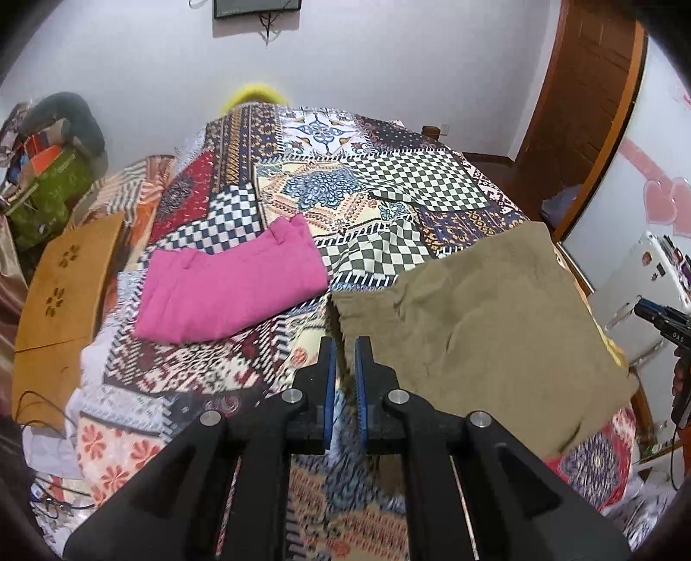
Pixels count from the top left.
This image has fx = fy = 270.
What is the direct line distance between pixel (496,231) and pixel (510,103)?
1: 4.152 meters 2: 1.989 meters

2

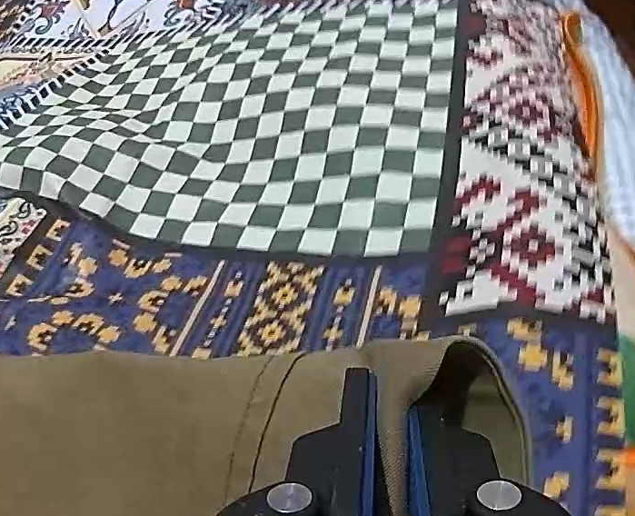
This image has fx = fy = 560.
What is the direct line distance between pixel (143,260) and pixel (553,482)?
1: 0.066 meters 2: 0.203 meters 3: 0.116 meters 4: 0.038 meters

2

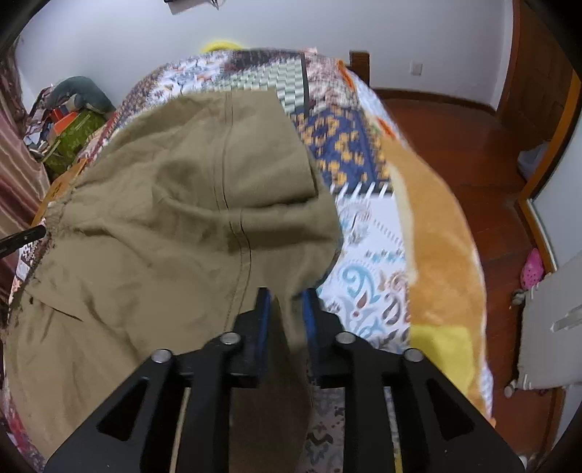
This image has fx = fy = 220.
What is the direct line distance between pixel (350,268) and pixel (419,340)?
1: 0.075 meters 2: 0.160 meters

1

